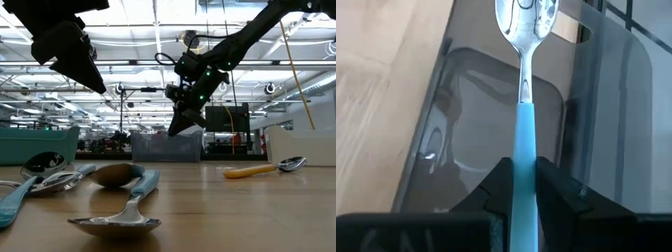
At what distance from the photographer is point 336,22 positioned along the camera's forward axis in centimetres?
15.2

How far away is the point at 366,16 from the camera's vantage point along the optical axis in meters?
0.16

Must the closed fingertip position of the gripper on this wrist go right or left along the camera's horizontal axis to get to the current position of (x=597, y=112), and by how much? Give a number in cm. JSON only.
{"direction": "right", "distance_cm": 8.1}

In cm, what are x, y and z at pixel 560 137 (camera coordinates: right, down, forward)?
(5.3, 1.1, 21.4)

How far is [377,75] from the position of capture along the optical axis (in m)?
0.16

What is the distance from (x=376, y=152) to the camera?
0.486 ft

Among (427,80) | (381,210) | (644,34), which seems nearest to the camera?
(381,210)

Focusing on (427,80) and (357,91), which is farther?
(427,80)

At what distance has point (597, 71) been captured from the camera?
0.24 metres

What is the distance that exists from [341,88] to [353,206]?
0.250 ft

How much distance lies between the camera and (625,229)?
0.04m

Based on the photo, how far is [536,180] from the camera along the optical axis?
95 mm

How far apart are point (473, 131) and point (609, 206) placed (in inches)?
5.15

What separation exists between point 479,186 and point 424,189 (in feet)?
0.32

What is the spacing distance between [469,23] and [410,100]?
0.288 ft

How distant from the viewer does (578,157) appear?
7.78 inches

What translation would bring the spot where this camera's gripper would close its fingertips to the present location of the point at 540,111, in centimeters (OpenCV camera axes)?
(2.4, -3.2, 10.3)

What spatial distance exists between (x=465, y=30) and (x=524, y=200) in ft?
0.52

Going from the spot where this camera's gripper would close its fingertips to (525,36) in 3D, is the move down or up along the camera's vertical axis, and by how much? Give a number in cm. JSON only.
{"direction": "up", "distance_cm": 6.0}

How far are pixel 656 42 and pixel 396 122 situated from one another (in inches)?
93.17

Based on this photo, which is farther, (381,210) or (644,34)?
(644,34)

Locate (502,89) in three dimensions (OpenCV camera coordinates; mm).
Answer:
(-2, -32, 200)

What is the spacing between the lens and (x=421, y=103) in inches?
6.57

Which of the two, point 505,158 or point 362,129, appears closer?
point 505,158

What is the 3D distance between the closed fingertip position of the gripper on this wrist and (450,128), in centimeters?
8.2

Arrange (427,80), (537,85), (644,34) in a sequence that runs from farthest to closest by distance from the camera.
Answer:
1. (644,34)
2. (537,85)
3. (427,80)

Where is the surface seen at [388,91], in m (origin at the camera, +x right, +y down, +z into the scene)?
(-0.082, -0.024, 0.158)
